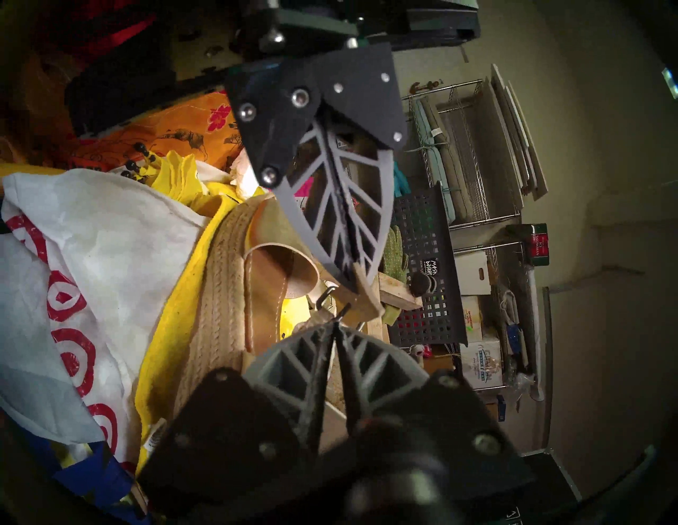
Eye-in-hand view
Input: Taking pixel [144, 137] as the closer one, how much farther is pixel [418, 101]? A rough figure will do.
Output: Approximately 81 inches
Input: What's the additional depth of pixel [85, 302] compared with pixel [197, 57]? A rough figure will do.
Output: Approximately 2 inches
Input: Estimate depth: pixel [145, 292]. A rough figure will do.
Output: Approximately 7 inches
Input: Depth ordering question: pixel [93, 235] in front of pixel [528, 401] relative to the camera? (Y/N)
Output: Y
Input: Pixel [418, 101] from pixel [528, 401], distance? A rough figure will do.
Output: Approximately 123 inches
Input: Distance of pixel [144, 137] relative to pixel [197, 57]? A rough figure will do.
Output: Approximately 7 inches
